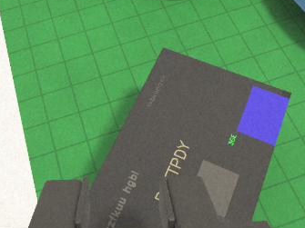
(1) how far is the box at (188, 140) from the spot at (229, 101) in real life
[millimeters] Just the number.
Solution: 32
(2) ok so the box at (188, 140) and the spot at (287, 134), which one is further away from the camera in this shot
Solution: spot at (287, 134)
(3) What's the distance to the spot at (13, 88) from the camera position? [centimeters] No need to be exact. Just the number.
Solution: 25
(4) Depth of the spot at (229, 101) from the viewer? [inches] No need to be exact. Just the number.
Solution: 7
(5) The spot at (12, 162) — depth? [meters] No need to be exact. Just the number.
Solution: 0.23
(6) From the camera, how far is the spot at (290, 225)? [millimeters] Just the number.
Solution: 211
